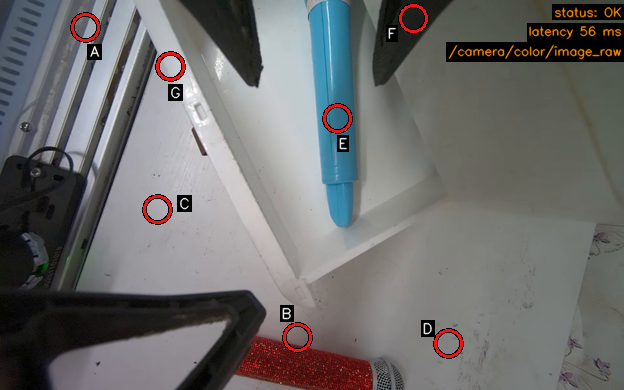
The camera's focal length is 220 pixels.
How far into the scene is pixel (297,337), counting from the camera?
289 millimeters

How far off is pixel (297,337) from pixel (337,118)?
263 millimeters

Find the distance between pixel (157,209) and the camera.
264 millimeters

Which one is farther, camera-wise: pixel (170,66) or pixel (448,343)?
Pixel (448,343)

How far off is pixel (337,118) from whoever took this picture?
171 millimeters

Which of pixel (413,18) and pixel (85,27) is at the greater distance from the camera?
Pixel (85,27)

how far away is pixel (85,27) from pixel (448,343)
609 millimeters

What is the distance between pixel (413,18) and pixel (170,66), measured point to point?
135 millimeters

